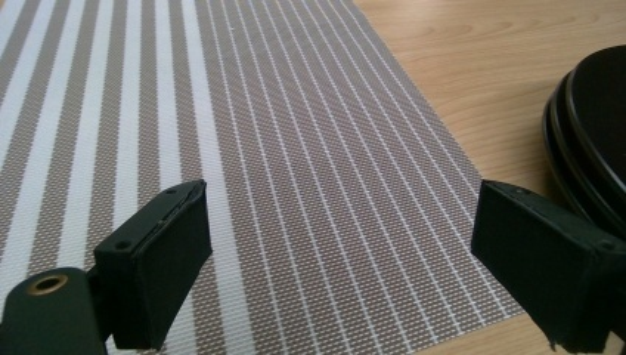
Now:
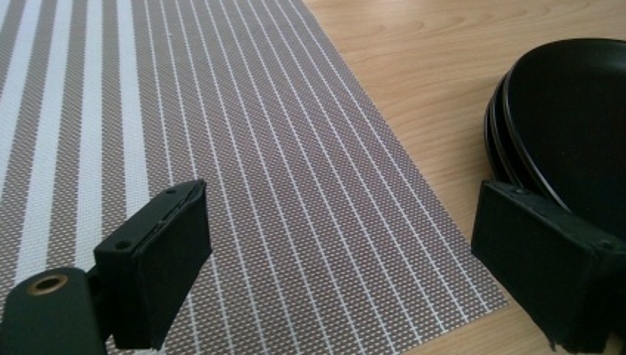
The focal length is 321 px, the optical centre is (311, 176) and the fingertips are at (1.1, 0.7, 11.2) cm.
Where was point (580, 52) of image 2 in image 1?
out of view
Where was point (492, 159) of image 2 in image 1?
[553, 158]
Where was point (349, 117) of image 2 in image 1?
[404, 113]
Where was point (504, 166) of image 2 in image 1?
[567, 164]
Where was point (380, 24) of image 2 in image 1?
[428, 26]
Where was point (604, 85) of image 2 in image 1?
out of view
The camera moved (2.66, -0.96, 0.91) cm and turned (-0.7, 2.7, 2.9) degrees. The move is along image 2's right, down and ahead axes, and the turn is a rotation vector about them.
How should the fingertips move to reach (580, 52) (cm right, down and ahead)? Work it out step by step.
Match in image 1: out of view, so can't triangulate
Depth by eye ≈ 20.5 cm
Right of the camera ≈ 17.4 cm
Down from the camera ≈ -8.0 cm
Offset = (right, down, depth) - fingertips = (17.4, -8.0, 20.5) - (1.1, 0.7, 11.2) = (16.3, -8.7, 9.3) cm
Would closing now pinch that exact spot? no
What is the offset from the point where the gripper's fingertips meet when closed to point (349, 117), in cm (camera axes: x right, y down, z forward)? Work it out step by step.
Match in image 1: (404, 113)
Lens distortion: small
Without the rotation = (404, 113) rotated by (0.7, -2.7, -2.9) degrees = (385, 106)
Shift in x = 385 - 349 = 36 px
Pixels from centre = 385 - 311 = 74 px
Depth = (focal length × move right - pixels from centre × move ahead) / shift = (321 × 2.66 - 74 × 0.91) / 36 = (853.86 - 67.34) / 36 = 786.52 / 36 = 21.8 cm
Right of the camera = (x - centre x) × depth / focal length = (349 - 311) × 21.8 / 321 = 2.6 cm
Down from the camera = (y - centre y) × depth / focal length = (117 - 176) × 21.8 / 321 = -4.0 cm
Offset = (right, down, depth) - fingertips = (2.6, -4.0, 21.8) - (1.1, 0.7, 11.2) = (1.5, -4.7, 10.6) cm
Would closing now pinch that exact spot? no
